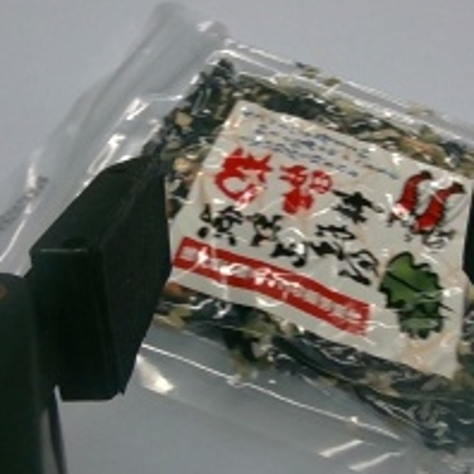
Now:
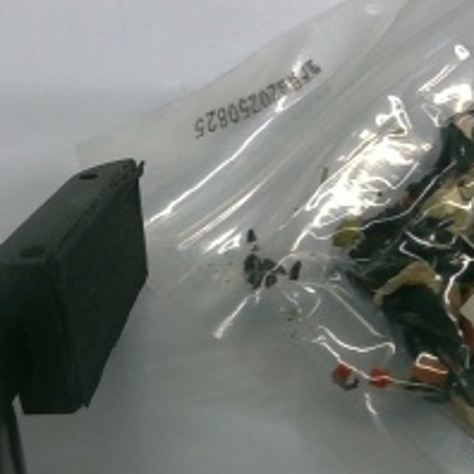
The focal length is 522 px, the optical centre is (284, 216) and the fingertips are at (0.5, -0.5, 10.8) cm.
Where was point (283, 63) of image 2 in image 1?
[22, 184]
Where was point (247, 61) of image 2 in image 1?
[0, 188]
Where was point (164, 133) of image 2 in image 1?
out of view
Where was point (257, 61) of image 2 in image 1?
[5, 187]
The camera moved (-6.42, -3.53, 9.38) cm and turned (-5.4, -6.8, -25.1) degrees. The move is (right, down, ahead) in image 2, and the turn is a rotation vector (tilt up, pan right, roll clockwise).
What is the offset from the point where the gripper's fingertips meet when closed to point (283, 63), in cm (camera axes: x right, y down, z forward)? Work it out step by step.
Same point in image 1: (22, 184)
Lens distortion: small
With the camera's turn undone = (22, 184) rotated by (5.4, 6.8, 25.1) degrees = (136, 46)
Parallax in x = 136 - 283 = -147 px
Pixels from centre = 136 - 284 = -148 px
Depth = (focal length * move right - pixels from centre * move ahead) / parallax = (522 * (-6.42) - (-148) * 9.38) / (-147) = (-3351.24 - (-1388.24)) / (-147) = -1963 / (-147) = 13.4 cm
Right of the camera = (x - centre x) * depth / focal length = (283 - 284) * 13.4 / 522 = 0.0 cm
Down from the camera = (y - centre y) * depth / focal length = (63 - 216) * 13.4 / 522 = -3.9 cm
Offset = (right, down, depth) - fingertips = (0.0, -3.9, 13.4) - (0.5, -0.5, 10.8) = (-0.5, -3.4, 2.6) cm
Would closing now pinch that exact spot? no
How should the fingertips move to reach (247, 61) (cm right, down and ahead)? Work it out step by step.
Same point in image 1: (0, 188)
Lens distortion: small
With the camera's turn undone = (0, 188) rotated by (5.4, 6.8, 25.1) degrees = (116, 41)
Parallax in x = 116 - 247 = -131 px
Pixels from centre = 116 - 284 = -168 px
Depth = (focal length * move right - pixels from centre * move ahead) / parallax = (522 * (-6.42) - (-168) * 9.38) / (-131) = (-3351.24 - (-1575.84)) / (-131) = -1775.4 / (-131) = 13.6 cm
Right of the camera = (x - centre x) * depth / focal length = (247 - 284) * 13.6 / 522 = -1.0 cm
Down from the camera = (y - centre y) * depth / focal length = (61 - 216) * 13.6 / 522 = -4.0 cm
Offset = (right, down, depth) - fingertips = (-1.0, -4.0, 13.6) - (0.5, -0.5, 10.8) = (-1.5, -3.5, 2.8) cm
Would closing now pinch that exact spot? no
